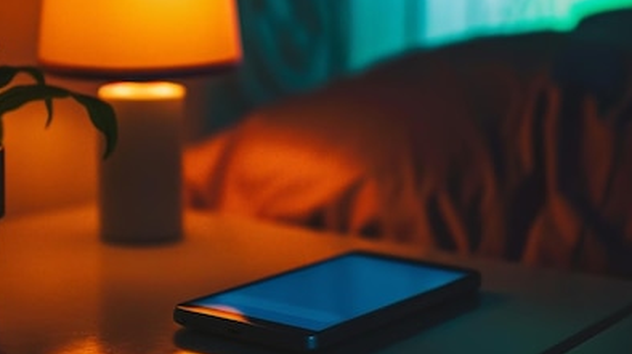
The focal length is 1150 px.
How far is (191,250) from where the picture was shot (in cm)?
114

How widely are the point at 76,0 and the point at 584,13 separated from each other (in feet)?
2.13

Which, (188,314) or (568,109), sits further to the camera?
(568,109)

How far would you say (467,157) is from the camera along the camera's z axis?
116 centimetres

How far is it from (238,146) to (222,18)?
0.18m

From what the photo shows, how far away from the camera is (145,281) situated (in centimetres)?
102

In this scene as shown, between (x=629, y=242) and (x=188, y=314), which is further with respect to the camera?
(x=629, y=242)

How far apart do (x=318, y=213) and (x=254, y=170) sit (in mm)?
98

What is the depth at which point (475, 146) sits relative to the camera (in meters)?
1.16

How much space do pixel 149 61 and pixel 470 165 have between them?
335 millimetres

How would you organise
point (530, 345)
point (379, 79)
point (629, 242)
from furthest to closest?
point (379, 79) > point (629, 242) > point (530, 345)

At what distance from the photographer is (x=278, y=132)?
1.28 m

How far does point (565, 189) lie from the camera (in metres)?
1.10

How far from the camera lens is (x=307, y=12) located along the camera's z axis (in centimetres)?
161

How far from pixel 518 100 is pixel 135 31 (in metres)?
0.39

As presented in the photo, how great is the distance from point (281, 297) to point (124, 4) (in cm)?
38

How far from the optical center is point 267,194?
4.20ft

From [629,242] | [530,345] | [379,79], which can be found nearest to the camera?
[530,345]

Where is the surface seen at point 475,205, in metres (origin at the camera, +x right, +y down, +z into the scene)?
(0.16, 0.03, 1.15)

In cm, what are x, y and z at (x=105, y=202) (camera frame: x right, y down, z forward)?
(-22, 3, 117)

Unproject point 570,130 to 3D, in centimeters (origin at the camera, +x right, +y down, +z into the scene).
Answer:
(25, -5, 112)

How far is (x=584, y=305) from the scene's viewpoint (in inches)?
37.1

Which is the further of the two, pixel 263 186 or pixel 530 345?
pixel 263 186
